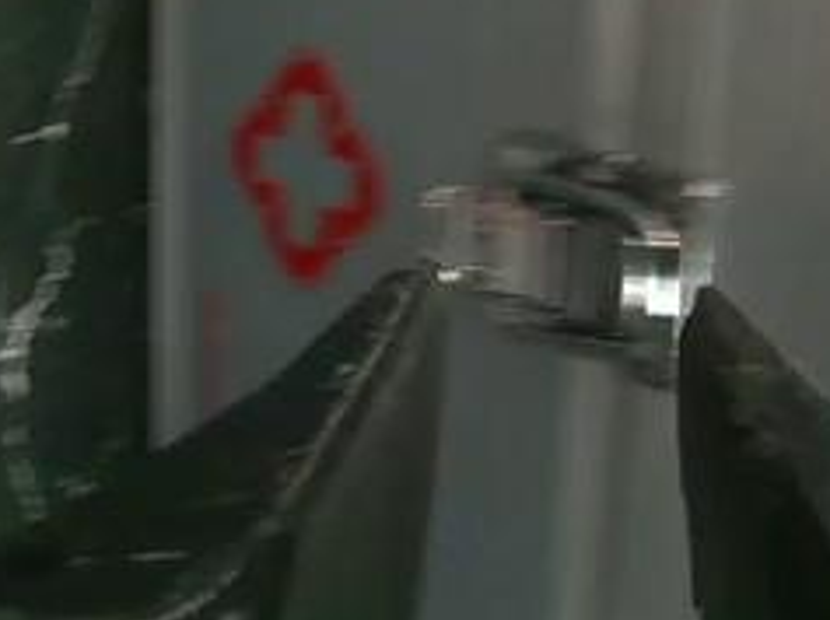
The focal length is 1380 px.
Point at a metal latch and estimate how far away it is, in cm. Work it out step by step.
Position in the image: (576, 243)
Opposite edges: (534, 333), (599, 152)
Size in pixels = √((599 − 534)² + (333 − 152)²) = 192 px
True size ≈ 2.7 cm
Distance = focal length × true size ÷ size in pixels = 1380 × 2.7 ÷ 192 = 19.4 cm
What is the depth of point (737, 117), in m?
0.17
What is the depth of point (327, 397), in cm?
10.4
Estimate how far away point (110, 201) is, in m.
0.26
